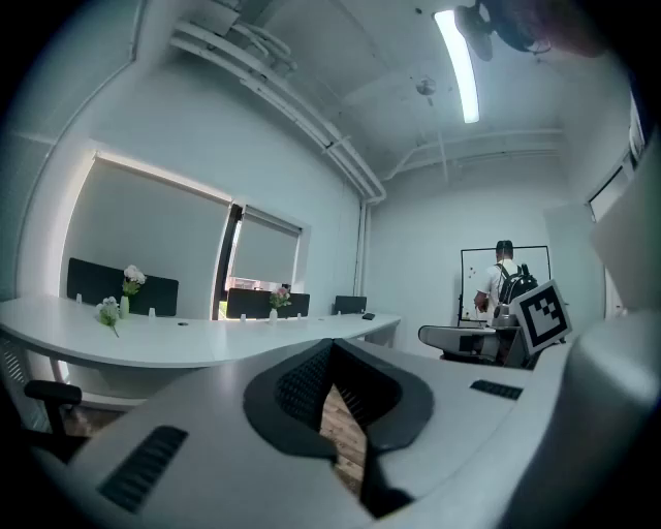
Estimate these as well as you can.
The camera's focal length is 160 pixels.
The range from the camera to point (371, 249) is 264.8 centimetres.
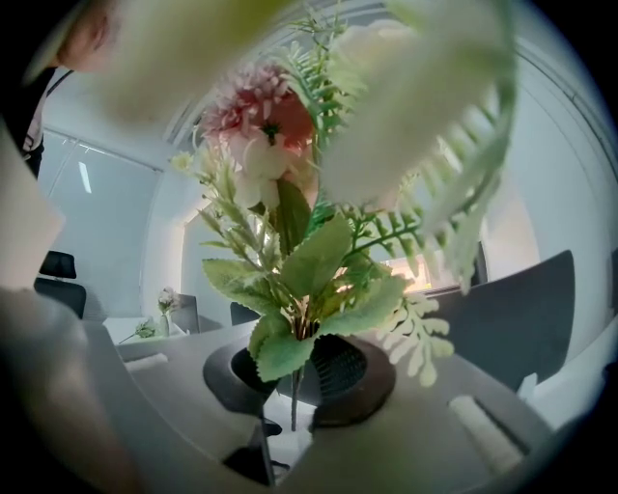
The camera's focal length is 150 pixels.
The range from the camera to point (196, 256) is 99.7 centimetres.
